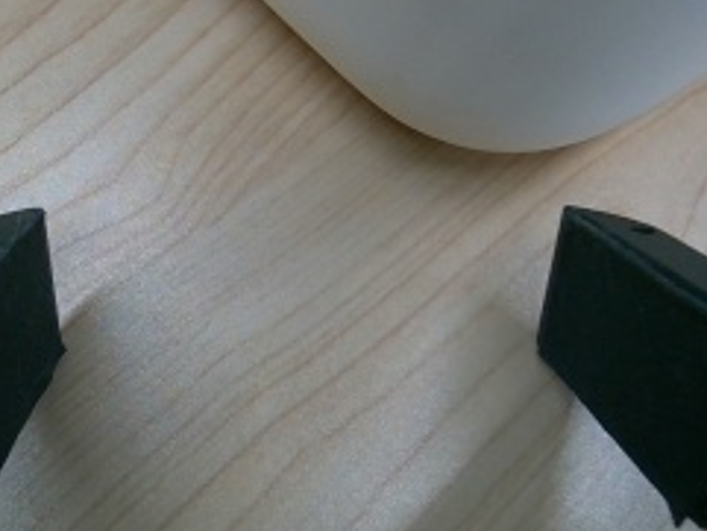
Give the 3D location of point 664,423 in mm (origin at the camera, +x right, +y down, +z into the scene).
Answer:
(36, 19, 80)

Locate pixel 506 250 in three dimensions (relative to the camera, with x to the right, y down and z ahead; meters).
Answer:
(0.027, -0.003, 0.120)

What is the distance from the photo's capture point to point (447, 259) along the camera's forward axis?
117mm

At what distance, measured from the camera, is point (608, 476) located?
10.6 centimetres

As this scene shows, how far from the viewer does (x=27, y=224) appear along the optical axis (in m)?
0.081

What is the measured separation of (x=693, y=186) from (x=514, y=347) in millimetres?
52

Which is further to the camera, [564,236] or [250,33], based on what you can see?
[250,33]

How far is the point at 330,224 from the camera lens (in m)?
0.117

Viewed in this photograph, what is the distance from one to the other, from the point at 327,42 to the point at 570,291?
54mm

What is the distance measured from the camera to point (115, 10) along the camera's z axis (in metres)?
0.129

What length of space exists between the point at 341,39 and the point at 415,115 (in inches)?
0.66

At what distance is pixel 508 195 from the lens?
12.5 centimetres

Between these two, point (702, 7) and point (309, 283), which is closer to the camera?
point (702, 7)

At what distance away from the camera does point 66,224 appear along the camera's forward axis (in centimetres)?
10.8

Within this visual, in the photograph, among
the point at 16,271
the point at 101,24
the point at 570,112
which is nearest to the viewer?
the point at 16,271

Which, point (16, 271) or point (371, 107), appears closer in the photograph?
point (16, 271)

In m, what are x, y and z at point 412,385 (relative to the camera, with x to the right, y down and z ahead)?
(0.009, 0.020, 0.107)

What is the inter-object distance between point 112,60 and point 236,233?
0.046m

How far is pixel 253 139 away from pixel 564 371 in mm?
68

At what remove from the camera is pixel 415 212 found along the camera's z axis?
120 mm

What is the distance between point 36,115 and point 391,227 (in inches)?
2.80

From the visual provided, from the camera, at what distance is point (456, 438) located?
105 millimetres

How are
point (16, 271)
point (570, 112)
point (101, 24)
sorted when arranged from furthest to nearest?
point (101, 24) → point (570, 112) → point (16, 271)
